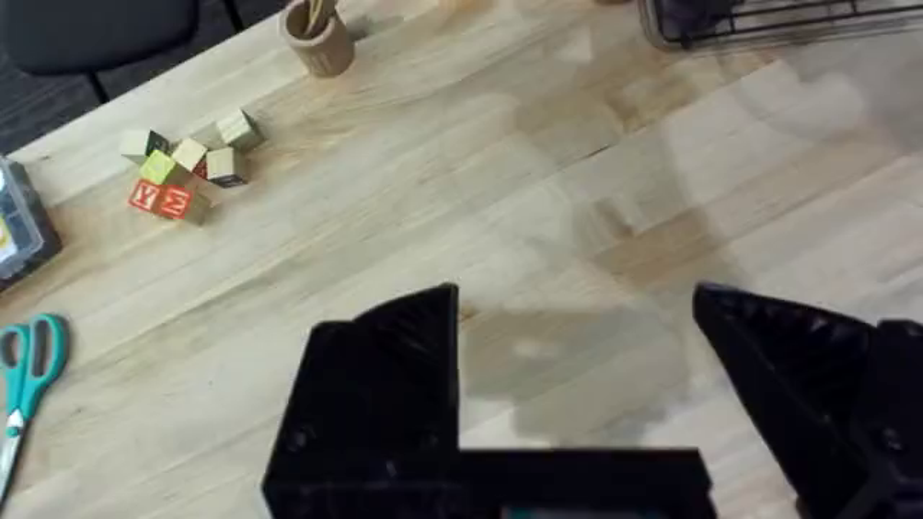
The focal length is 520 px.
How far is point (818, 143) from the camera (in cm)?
49.2
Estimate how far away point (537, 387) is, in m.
0.484
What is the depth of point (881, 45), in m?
0.502
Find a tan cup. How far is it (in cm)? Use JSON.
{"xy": [323, 39], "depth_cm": 51.6}
